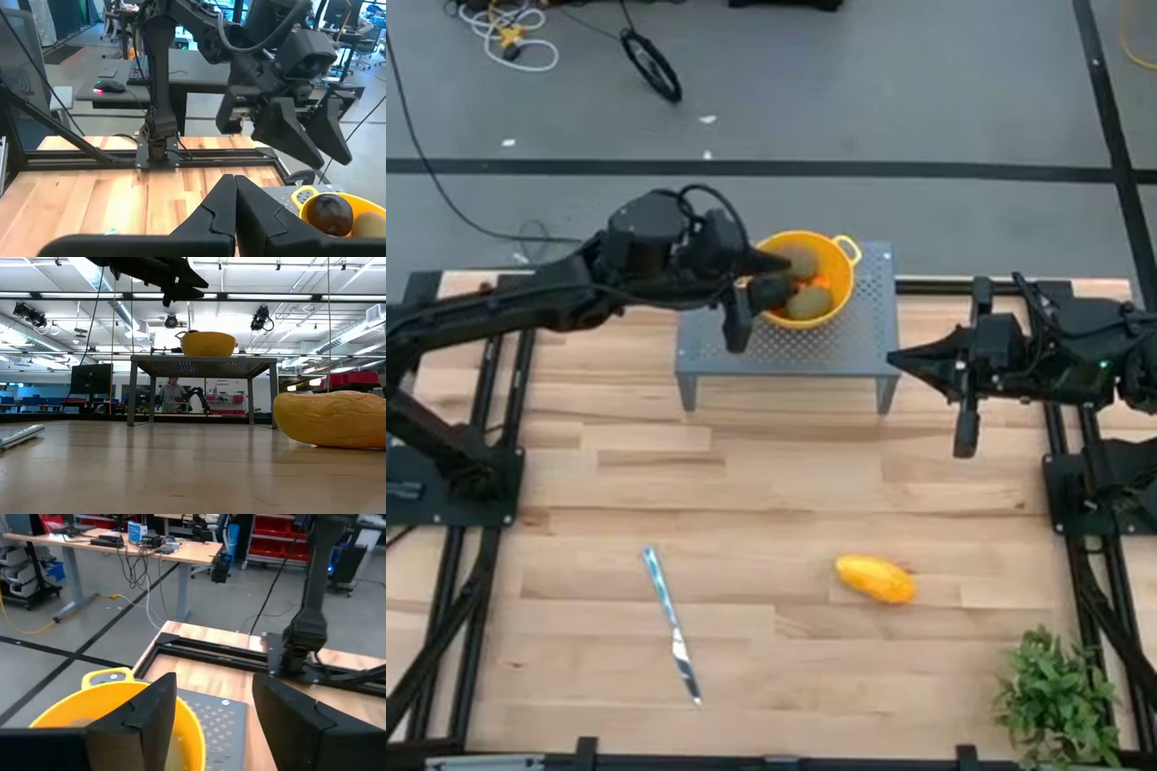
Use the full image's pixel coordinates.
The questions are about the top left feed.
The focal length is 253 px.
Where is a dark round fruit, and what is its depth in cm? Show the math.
Pixel: (330, 215)
Opposite edges: (307, 214), (352, 214)
Apparent size = 352 − 307 = 45 px
Physical size ≈ 5.6 cm
Distance = focal length × physical size / apparent size = 253 × 5.6 / 45 = 31.5 cm
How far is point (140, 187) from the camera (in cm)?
66.5
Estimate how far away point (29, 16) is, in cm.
127.4
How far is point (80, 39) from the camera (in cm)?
556.8
